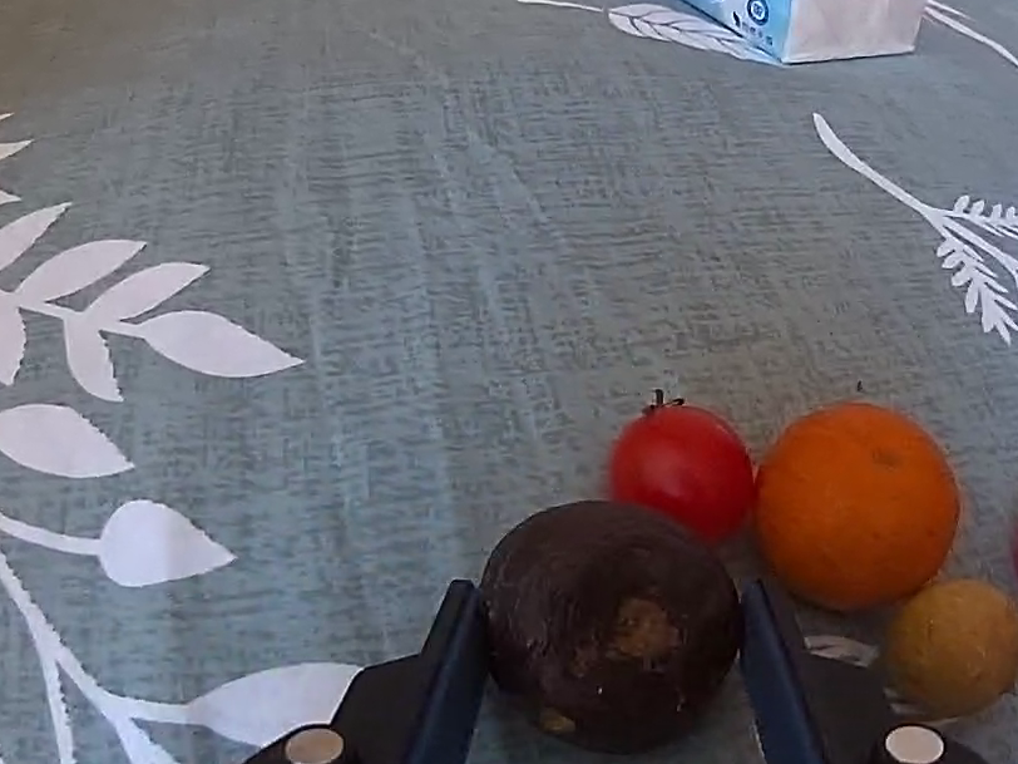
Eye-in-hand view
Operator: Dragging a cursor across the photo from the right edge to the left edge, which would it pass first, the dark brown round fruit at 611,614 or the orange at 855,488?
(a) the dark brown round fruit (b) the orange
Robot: b
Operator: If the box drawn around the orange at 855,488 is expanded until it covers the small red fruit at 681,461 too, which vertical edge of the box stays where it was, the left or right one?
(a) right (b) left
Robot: a
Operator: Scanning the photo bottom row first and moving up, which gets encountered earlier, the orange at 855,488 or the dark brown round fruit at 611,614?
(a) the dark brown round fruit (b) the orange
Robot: a
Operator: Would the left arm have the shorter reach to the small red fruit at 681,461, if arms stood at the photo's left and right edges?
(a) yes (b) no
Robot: b
